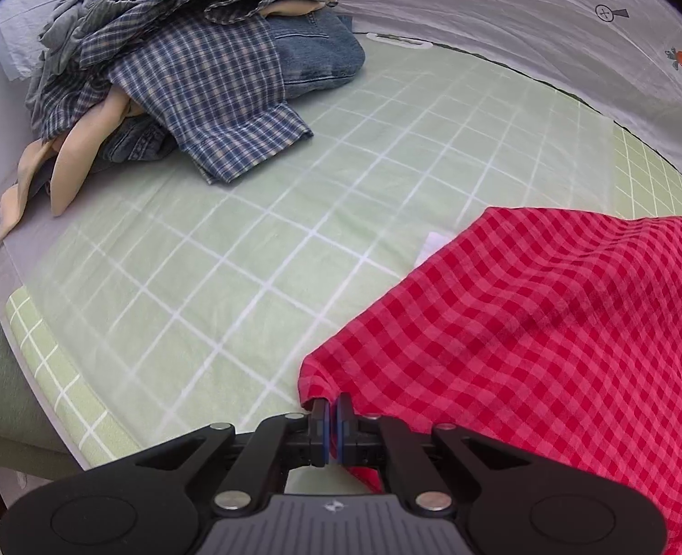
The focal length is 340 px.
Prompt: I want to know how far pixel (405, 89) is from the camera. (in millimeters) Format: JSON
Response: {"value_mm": 324}

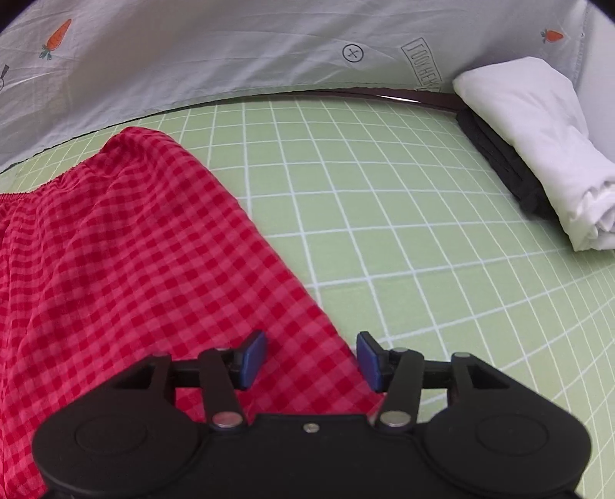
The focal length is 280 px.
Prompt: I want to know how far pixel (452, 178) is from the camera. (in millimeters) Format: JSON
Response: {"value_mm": 296}

